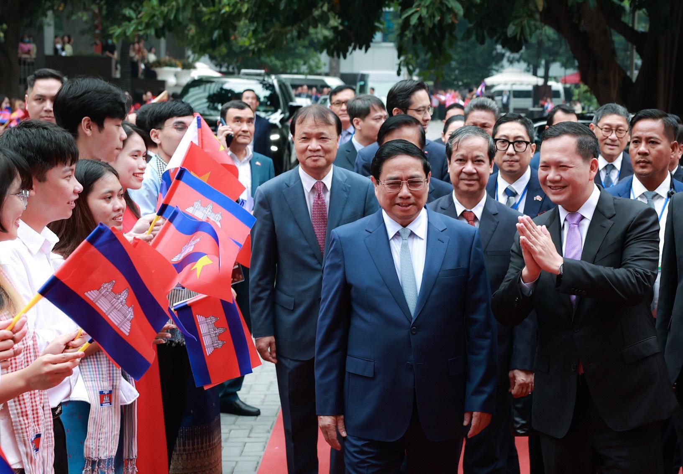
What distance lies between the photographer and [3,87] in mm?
20797

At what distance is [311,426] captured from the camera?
16.2 feet

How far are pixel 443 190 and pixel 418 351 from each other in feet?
7.01

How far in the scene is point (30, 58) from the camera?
26.2m

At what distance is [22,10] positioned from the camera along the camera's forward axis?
20.6m

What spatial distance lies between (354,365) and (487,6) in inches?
327

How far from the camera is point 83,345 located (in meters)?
3.21

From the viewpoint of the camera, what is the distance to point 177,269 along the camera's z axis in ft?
13.1

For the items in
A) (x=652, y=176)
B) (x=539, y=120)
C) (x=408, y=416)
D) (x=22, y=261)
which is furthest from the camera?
(x=539, y=120)

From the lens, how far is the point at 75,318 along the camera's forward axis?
3.15 metres

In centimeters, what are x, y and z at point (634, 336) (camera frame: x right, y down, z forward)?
(135, 46, 383)

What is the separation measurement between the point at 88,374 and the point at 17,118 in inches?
242

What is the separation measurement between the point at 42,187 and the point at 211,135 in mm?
1589

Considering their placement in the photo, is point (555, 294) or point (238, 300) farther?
point (238, 300)

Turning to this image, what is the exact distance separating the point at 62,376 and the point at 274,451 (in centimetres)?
324

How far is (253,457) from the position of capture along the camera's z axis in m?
5.81

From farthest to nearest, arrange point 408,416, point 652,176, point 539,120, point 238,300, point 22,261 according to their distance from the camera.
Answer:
1. point 539,120
2. point 238,300
3. point 652,176
4. point 408,416
5. point 22,261

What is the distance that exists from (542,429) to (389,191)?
4.47 ft

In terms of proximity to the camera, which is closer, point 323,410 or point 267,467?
point 323,410

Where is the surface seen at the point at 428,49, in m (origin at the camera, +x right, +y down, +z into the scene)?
(1.20, -2.58, 11.42)

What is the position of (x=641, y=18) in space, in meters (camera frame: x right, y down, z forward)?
(18.74, -13.61, 51.84)

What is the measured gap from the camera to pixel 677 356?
13.5 ft

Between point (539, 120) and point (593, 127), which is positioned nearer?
point (593, 127)
